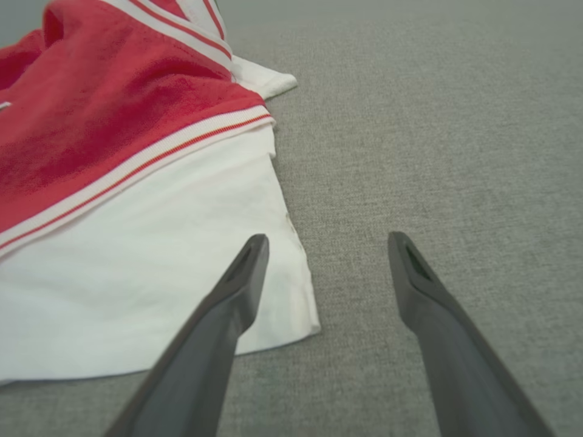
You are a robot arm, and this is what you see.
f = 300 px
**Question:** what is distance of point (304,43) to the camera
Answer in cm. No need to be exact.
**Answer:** 26 cm

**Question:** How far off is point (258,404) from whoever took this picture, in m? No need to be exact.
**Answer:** 0.10 m

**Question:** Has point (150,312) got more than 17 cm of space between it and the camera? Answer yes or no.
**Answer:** no

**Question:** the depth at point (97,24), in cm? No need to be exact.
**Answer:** 17 cm

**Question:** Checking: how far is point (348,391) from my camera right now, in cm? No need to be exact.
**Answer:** 10 cm

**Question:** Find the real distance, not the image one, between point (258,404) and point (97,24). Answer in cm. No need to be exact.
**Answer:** 21 cm

